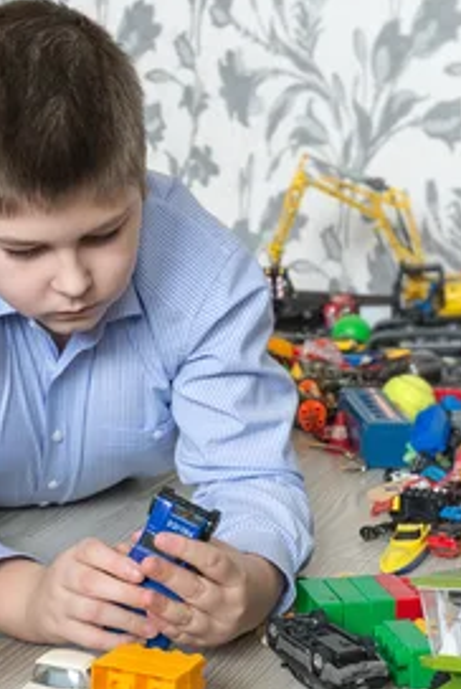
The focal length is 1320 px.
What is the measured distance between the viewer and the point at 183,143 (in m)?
2.81

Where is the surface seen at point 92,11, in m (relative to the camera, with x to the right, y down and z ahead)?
(-0.29, -0.70, 2.79)

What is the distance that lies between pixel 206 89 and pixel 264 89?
0.13 m

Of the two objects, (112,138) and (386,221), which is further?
(386,221)

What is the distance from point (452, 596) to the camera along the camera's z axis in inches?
41.1

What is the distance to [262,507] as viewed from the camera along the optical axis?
1.25m

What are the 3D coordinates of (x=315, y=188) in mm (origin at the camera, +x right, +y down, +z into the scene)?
(172, -317, 2709)

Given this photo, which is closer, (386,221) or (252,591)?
(252,591)

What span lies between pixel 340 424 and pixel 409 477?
238 millimetres

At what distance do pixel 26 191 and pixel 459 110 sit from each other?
1710 millimetres

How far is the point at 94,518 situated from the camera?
1530mm

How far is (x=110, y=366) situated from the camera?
1.36 metres

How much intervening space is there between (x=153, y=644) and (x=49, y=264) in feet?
1.08

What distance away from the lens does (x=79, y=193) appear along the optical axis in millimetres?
1055

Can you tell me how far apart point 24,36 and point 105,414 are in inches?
17.2

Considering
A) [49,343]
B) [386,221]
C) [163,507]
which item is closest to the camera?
[163,507]

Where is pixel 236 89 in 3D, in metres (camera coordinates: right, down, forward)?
(0.01, -0.52, 2.74)

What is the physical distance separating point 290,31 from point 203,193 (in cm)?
38

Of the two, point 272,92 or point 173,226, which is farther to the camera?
point 272,92

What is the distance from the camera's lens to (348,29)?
2.64 metres

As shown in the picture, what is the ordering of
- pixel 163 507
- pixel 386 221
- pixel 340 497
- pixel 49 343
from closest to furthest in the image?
pixel 163 507, pixel 49 343, pixel 340 497, pixel 386 221

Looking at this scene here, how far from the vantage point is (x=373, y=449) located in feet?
5.70

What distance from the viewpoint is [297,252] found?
9.16ft
